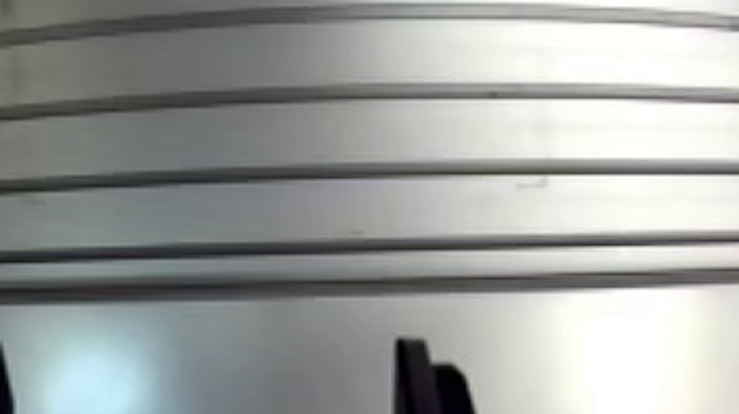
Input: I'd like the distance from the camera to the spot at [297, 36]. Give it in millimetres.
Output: The depth is 488 mm.
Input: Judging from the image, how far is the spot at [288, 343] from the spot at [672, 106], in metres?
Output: Somewhere around 0.301 m.
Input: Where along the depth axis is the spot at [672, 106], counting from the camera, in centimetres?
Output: 50.6 cm, roughly.
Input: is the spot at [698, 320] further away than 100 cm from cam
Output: no
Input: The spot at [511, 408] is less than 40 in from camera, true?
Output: yes
